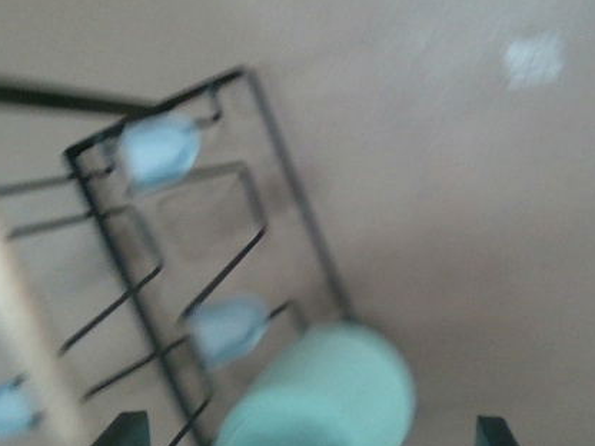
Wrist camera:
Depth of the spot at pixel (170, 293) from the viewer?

That's 37.1cm.

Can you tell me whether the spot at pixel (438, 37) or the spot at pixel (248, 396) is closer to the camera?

The spot at pixel (248, 396) sits closer.

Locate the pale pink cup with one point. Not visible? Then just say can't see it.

can't see it

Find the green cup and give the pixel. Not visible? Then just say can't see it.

(316, 433)

